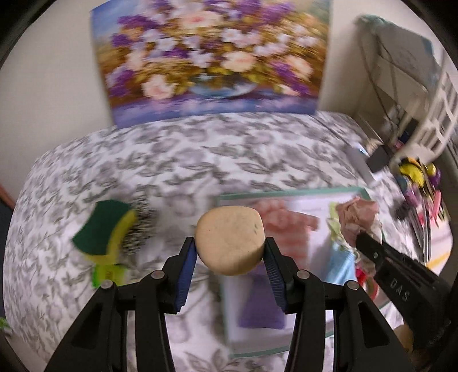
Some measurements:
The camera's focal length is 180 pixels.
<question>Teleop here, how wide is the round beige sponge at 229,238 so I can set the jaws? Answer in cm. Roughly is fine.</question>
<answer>4 cm</answer>
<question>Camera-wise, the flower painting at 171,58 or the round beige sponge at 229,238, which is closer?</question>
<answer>The round beige sponge</answer>
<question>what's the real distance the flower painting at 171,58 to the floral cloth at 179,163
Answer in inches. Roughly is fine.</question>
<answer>10 in</answer>
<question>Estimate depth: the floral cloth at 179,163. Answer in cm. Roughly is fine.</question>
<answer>33 cm</answer>
